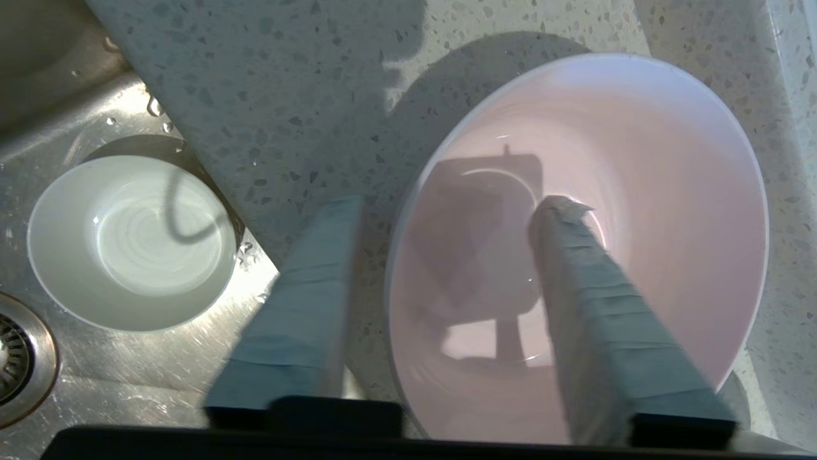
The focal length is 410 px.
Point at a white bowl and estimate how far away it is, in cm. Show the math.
Position in the image: (131, 237)
Edges: (120, 330), (142, 157)
Size in pixels = √((142 - 120)² + (330 - 157)²) = 174 px
Physical size ≈ 12.6 cm
Distance = focal length · physical size / size in pixels = 410 · 12.6 / 174 = 29.7 cm
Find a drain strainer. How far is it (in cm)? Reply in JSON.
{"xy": [27, 340], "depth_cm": 29.8}
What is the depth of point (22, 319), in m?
0.30
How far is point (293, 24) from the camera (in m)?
0.13
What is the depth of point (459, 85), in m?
0.14
